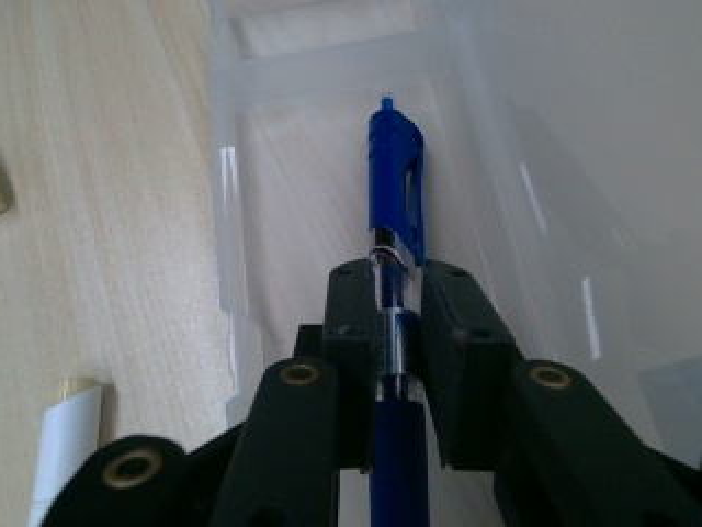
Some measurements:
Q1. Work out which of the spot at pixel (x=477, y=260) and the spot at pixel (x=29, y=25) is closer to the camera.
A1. The nearer one is the spot at pixel (x=477, y=260).

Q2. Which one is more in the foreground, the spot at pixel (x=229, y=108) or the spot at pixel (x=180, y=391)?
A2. The spot at pixel (x=180, y=391), it seems.

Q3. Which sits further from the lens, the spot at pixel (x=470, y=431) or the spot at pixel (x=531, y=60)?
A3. That would be the spot at pixel (x=531, y=60).

